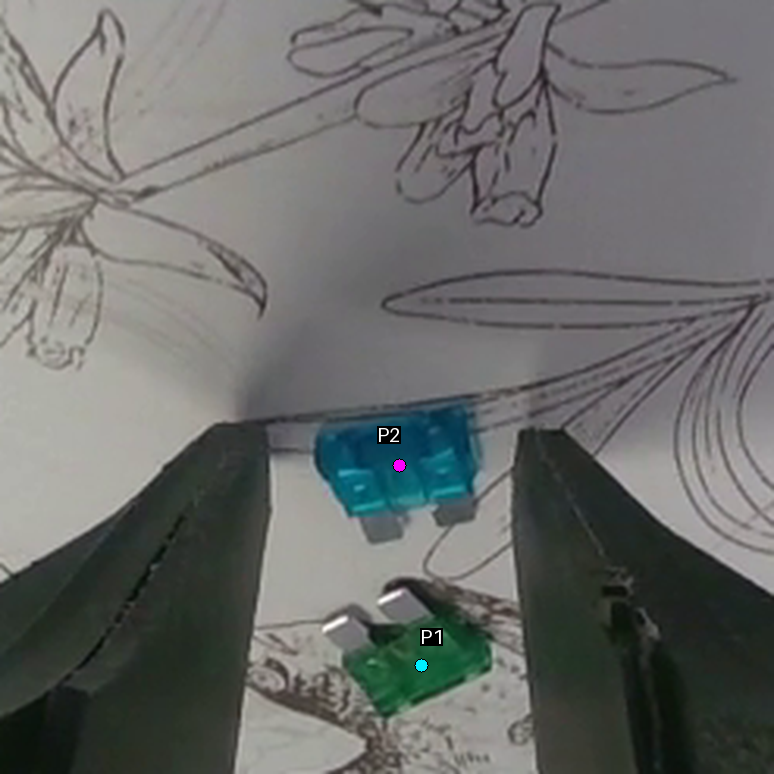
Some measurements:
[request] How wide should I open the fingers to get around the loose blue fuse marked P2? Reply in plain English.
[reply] Just about 1.9 cm.
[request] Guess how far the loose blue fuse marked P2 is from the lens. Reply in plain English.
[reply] Roughly 15.2 cm from the viewpoint.
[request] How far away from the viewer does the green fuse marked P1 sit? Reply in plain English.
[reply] The depth is 17.5 cm.
